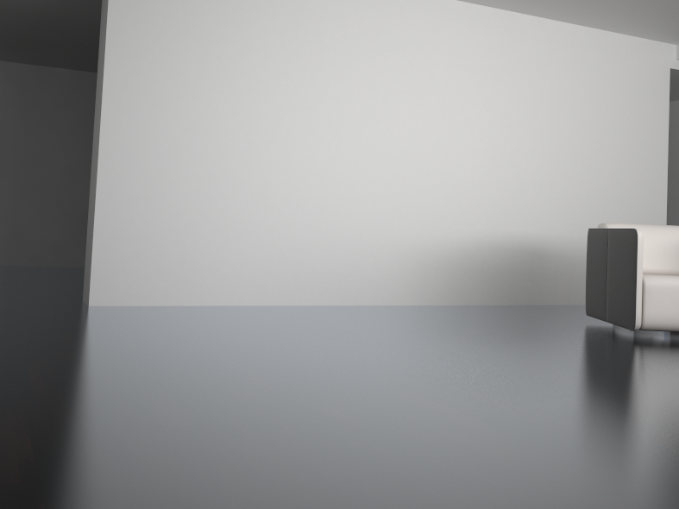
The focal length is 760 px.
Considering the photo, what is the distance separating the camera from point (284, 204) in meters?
5.54

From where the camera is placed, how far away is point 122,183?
5047mm

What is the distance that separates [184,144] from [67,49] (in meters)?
3.18

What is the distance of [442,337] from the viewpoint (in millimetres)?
4262

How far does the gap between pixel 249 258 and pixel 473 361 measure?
2.34m

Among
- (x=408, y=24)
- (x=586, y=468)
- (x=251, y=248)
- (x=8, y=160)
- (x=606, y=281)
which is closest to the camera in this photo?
(x=586, y=468)

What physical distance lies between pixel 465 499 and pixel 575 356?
2272 mm

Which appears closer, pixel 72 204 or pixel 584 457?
pixel 584 457

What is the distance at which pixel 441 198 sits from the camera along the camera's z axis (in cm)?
612

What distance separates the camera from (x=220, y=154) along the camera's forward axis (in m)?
5.32

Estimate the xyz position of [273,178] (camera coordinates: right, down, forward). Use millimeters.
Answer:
(-476, -556, 5498)

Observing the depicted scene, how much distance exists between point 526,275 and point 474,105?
4.99 ft

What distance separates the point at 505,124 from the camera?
6.35m

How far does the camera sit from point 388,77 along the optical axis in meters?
5.86

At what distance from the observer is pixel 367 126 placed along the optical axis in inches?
228

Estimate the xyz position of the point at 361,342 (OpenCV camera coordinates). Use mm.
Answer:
(111, 448, 3932)

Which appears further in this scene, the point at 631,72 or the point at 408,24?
the point at 631,72

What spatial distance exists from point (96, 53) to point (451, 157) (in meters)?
3.98

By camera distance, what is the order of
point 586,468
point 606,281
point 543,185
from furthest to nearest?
1. point 543,185
2. point 606,281
3. point 586,468

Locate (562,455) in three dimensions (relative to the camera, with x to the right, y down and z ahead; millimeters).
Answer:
(592, 533, 2071)

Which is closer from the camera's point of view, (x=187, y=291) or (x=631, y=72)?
(x=187, y=291)

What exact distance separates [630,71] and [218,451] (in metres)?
6.21

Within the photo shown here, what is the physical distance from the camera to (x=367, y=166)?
5816 millimetres
